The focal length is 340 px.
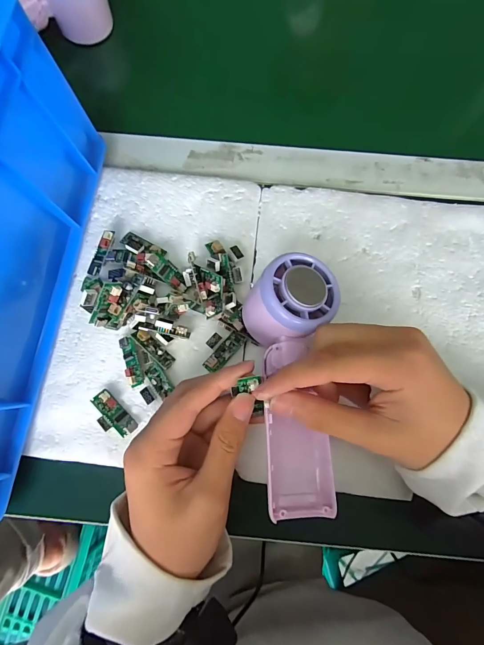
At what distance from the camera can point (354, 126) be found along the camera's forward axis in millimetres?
752

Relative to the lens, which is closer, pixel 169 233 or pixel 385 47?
pixel 169 233

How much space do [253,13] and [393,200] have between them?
66.5cm

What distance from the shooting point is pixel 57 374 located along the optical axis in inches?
10.82

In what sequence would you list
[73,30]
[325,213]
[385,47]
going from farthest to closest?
[385,47]
[73,30]
[325,213]

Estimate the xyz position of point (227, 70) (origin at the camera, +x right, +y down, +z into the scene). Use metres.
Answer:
(-0.034, -0.569, 0.771)

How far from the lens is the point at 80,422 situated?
26.9 centimetres

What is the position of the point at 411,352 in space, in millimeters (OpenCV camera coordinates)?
(94, 17, 188)

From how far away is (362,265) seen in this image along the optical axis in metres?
0.291

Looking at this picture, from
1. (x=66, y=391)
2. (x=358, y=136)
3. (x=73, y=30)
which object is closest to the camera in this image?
(x=66, y=391)

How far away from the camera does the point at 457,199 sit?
312 millimetres

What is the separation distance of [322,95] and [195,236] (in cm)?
66.4

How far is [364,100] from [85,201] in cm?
68.5

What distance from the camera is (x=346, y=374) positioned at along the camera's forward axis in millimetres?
191

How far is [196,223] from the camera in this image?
0.975 ft

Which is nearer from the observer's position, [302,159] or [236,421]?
[236,421]

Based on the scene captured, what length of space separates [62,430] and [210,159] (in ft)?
0.885

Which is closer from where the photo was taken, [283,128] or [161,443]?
[161,443]

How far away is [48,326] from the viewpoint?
0.274m

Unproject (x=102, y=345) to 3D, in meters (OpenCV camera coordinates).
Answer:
(-0.114, 0.019, 0.278)

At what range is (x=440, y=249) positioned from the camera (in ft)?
0.968

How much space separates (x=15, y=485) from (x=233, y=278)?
0.747 ft

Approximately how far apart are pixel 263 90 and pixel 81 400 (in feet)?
2.640
